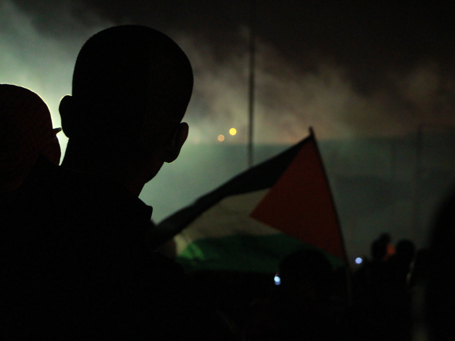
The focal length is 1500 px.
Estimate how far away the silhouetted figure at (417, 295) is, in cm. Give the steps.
Edge pixels: (417, 250), (418, 340)
Actual size: about 11.3 cm
Apparent size = sqrt((418 - 417)^2 + (340 - 250)^2) = 90 px
Depth = focal length * actual size / apparent size = 1500 * 11.3 / 90 = 188.3 cm
